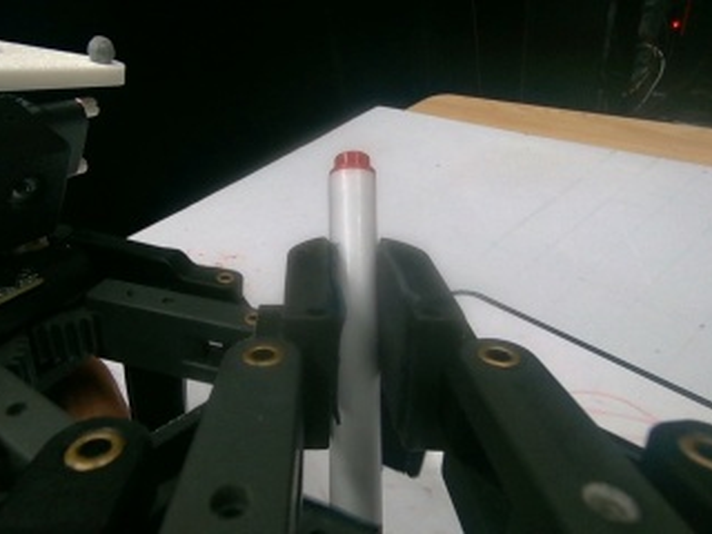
Point to the marker, then give the depth in centimeters. Don't guess: give 'not visible' if it isn't shown.
Answer:
(352,210), 9.9 cm
I'd like to know the distance between pixel (285,205) and pixel (528,183). (in centimeters)
Answer:
About 20.1 cm
Measure how much further back pixel (519,170) is relative to pixel (630,381). (in centimeters)
Answer:
About 17.5 cm
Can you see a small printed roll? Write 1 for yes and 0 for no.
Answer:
0
